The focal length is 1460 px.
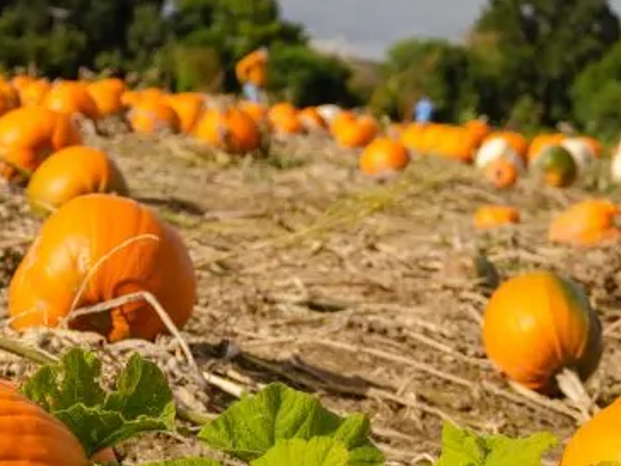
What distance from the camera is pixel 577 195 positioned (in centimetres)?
1370

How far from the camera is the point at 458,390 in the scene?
553cm

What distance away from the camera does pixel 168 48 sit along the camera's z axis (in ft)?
123

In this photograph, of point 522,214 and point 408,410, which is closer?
point 408,410

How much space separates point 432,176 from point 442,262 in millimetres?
4340

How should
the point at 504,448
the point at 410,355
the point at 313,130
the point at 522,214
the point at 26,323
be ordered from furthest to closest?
the point at 313,130 → the point at 522,214 → the point at 410,355 → the point at 26,323 → the point at 504,448

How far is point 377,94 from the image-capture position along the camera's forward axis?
3668 cm

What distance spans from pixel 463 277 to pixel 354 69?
42.4 metres

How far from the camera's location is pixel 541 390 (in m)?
5.66

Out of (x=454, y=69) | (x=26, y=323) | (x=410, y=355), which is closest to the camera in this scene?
(x=26, y=323)

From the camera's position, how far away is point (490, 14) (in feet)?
189

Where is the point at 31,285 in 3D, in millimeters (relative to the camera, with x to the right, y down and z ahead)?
(-900, 172, 4798)

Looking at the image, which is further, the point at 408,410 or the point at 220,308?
the point at 220,308

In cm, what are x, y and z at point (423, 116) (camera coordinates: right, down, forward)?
(194, -199, 2503)

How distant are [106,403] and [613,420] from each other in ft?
3.08

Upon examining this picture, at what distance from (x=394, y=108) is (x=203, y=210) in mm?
26139

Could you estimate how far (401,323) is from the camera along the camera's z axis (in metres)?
6.27

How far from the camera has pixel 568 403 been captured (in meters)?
5.52

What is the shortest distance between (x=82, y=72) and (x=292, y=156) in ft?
19.8

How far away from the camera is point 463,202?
11.9m

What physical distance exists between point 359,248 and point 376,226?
1308mm

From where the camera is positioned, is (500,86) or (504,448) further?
(500,86)

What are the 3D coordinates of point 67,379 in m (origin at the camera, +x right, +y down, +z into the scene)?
(-0.45, 0.27, 2.72)
